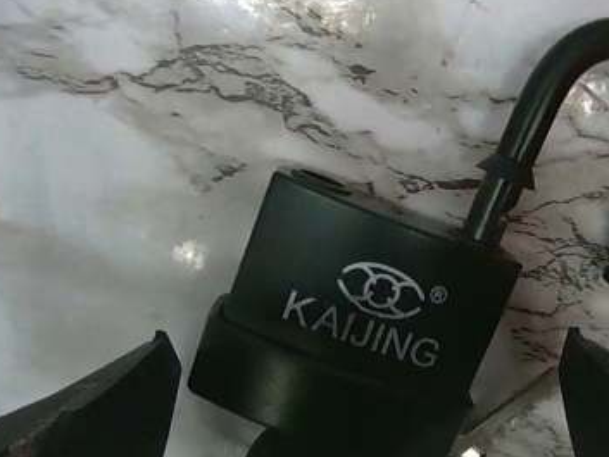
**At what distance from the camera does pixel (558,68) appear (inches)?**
Close to 5.0 inches.

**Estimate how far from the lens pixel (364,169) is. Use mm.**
Its depth is about 149 millimeters.

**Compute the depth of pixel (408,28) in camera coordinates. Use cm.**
That's 14.1 centimeters.

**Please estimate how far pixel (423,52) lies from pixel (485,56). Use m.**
I get 0.013 meters.

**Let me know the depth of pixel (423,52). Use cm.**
14.2 centimeters.

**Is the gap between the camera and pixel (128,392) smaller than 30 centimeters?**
yep

